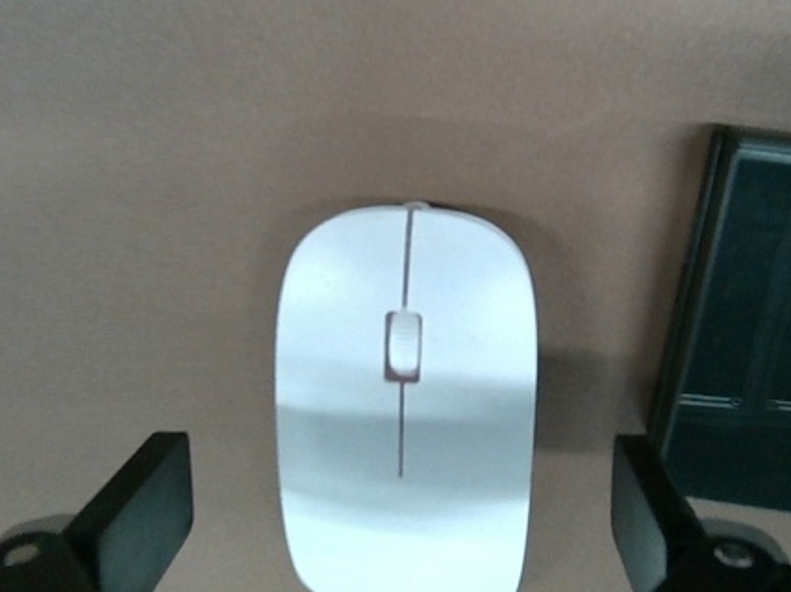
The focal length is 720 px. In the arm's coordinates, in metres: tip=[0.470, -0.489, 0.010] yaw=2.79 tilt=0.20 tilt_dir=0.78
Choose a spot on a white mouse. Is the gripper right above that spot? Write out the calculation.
White mouse: pixel (404, 411)
Going straight down, the gripper lands at: (401, 475)
Offset right in the image: about 0.003 m
Offset up in the image: about 0.021 m
Image right, in the arm's axes = (cos(yaw), sin(yaw)) = (cos(2.79), sin(2.79)) = (-0.939, 0.344)
Image up, in the arm's axes = (-sin(yaw), cos(yaw)) = (-0.344, -0.939)
Move = offset right * image right + offset up * image up = 0.003 * (-0.939, 0.344) + 0.021 * (-0.344, -0.939) = (-0.010, -0.019) m
Target = tip + move = (0.470, -0.489) + (-0.010, -0.019) = (0.460, -0.508) m
Length of the move = sqrt((-0.010)^2 + (-0.019)^2) = 0.021 m
Lined up (within 0.02 m)? 0.021 >= 0.02, so no
